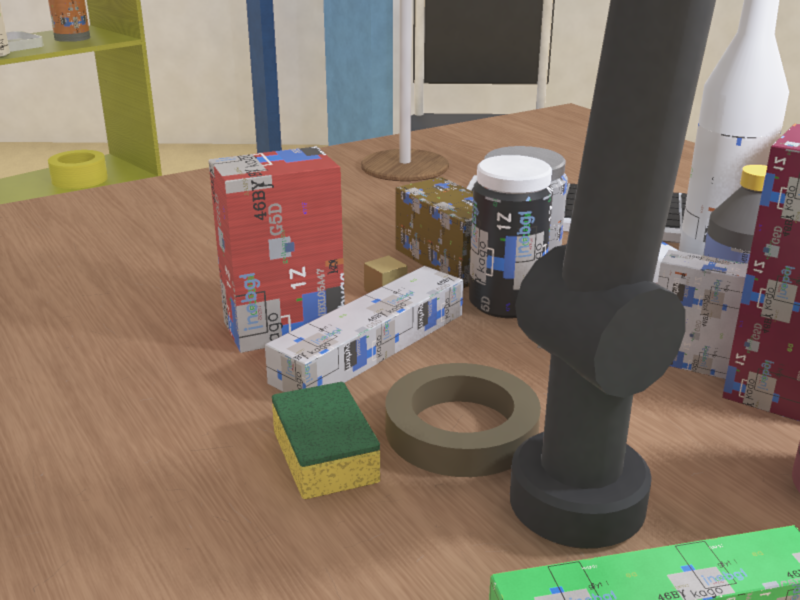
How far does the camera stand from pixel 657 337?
1.667ft

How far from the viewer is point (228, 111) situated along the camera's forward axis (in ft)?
13.233

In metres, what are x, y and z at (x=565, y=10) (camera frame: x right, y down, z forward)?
(0.700, -1.224, 3.801)

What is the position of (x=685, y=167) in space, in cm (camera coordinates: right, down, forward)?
(38.9, -18.1, 122.5)

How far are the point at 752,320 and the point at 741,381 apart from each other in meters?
0.053

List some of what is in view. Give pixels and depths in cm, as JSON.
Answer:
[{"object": "block", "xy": [382, 272], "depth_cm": 85.0}, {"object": "box", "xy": [277, 241], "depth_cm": 74.3}]

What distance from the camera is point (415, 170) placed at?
1186 mm

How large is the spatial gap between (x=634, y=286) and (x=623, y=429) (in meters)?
0.101

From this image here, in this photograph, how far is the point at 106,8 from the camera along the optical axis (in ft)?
6.100

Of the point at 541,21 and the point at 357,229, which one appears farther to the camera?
the point at 541,21

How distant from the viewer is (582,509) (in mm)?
543

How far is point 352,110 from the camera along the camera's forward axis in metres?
3.295

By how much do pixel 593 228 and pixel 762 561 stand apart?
206mm

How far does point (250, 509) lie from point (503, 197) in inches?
13.69

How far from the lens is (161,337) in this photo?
799 millimetres

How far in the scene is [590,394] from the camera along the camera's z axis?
1.727 ft

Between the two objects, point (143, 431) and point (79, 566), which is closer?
point (79, 566)

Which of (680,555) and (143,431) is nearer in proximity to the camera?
(680,555)
